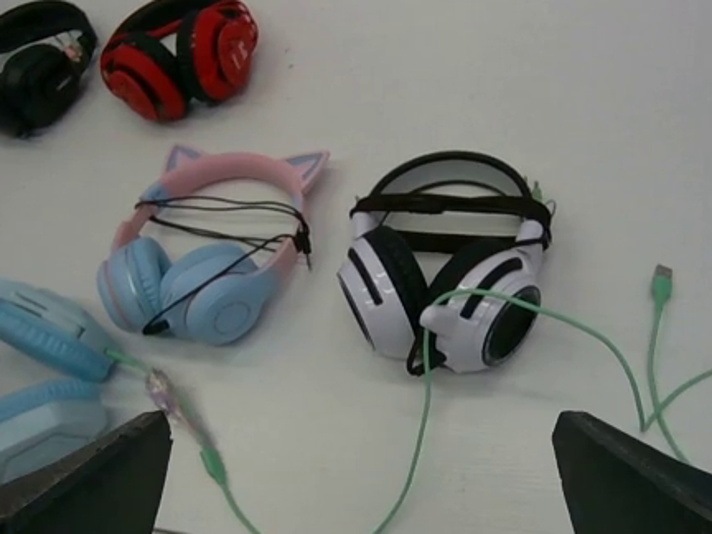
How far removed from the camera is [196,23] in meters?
0.657

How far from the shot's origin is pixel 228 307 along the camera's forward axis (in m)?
0.519

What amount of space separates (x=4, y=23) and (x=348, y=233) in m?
0.556

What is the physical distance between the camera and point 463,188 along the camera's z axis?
58.9cm

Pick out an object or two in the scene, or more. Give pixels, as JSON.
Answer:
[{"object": "light-green cable", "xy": [407, 478]}]

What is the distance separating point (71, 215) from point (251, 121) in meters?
0.212

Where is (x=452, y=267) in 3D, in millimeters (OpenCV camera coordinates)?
(66, 1, 443)

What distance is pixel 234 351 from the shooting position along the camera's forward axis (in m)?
0.560

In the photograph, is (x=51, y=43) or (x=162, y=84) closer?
(x=162, y=84)

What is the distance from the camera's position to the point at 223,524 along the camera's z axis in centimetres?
48.6

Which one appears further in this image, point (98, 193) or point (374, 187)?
point (98, 193)

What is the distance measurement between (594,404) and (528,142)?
0.827ft

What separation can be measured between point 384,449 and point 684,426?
0.217 metres

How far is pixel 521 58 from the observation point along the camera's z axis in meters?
0.651

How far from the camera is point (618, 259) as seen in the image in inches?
20.53

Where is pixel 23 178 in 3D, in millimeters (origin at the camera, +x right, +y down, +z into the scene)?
(-369, -97, 732)

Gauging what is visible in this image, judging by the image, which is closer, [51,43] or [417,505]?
[417,505]

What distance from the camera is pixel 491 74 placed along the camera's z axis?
65.0 cm
